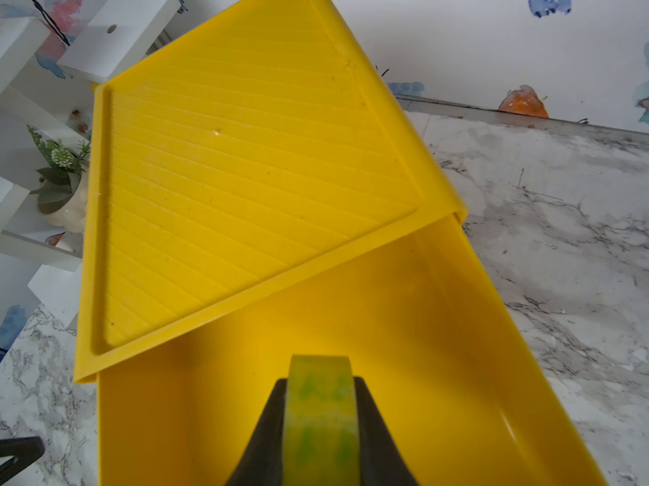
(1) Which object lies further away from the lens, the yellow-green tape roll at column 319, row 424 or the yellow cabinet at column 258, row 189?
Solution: yellow cabinet
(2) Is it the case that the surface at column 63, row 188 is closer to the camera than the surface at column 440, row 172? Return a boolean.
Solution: false
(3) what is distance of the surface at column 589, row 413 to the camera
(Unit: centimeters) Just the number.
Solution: 24.7
